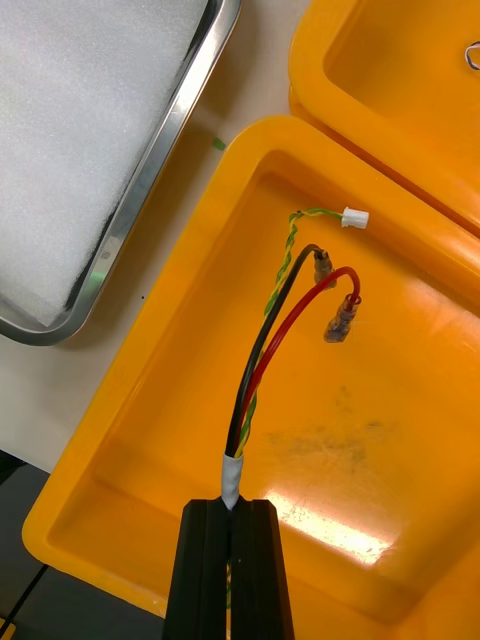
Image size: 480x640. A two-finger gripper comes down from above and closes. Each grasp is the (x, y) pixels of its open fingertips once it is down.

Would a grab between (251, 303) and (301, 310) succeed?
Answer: No

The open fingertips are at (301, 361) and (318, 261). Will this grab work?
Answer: No

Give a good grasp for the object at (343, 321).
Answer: [[311, 312], [360, 322]]

